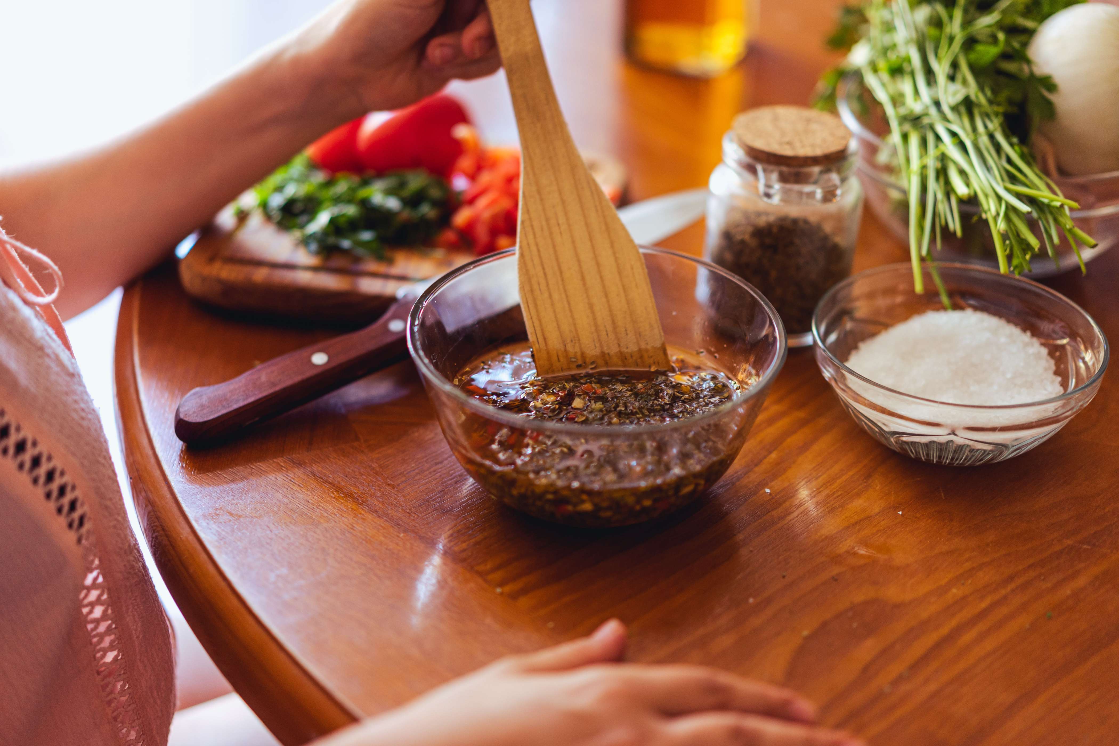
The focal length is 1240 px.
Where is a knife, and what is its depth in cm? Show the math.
Location: (372, 341)
Opposite edges: (175, 431), (703, 198)
Apparent size = √((703 - 175)² + (431 - 198)²) = 577 px
True size ≈ 23.5 cm
Depth = focal length · true size / apparent size = 1240 · 23.5 / 577 = 50.5 cm
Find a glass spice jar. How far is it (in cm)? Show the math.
Location: (787, 209)
Opposite edges: (782, 106), (791, 346)
Apparent size = √((791 - 782)² + (346 - 106)²) = 240 px
True size ≈ 10.4 cm
Depth = focal length · true size / apparent size = 1240 · 10.4 / 240 = 53.7 cm
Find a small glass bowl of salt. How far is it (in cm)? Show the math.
Location: (958, 361)
Opposite edges: (815, 341), (1101, 377)
Apparent size = √((1101 - 815)² + (377 - 341)²) = 288 px
True size ≈ 11.6 cm
Depth = focal length · true size / apparent size = 1240 · 11.6 / 288 = 49.9 cm
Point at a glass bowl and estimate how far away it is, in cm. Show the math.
Location: (583, 450)
Opposite edges: (432, 396), (768, 389)
Apparent size = √((768 - 432)² + (396 - 389)²) = 336 px
True size ≈ 11.7 cm
Depth = focal length · true size / apparent size = 1240 · 11.7 / 336 = 43.2 cm
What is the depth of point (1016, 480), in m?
0.479
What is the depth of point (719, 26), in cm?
86.4
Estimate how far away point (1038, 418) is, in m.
0.457
